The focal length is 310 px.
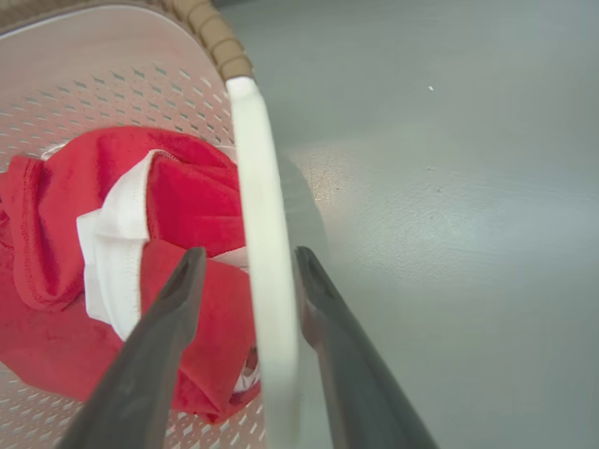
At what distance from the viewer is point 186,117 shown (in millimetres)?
199

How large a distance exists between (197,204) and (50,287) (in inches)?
4.47

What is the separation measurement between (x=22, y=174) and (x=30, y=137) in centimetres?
2.7

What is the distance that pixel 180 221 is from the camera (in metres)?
0.179

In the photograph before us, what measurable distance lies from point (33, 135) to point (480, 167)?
1.018 feet

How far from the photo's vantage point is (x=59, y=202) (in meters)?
0.188

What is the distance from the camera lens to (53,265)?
7.34 inches

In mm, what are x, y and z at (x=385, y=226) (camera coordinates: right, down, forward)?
(60, 2, 231)

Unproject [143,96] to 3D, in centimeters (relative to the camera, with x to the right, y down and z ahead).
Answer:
(-9.5, -7.8, 18.3)

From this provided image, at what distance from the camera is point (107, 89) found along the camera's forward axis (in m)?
0.177

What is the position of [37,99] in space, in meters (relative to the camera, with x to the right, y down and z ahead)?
(-0.159, -0.077, 0.173)

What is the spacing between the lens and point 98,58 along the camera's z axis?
0.519ft

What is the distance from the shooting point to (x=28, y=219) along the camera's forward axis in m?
0.185

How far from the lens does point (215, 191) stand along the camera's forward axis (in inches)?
7.68

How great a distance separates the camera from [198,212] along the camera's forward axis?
0.619 feet

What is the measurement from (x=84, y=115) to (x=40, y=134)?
3.9 centimetres

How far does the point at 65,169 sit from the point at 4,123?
1.82 inches

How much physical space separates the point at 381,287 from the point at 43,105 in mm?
254
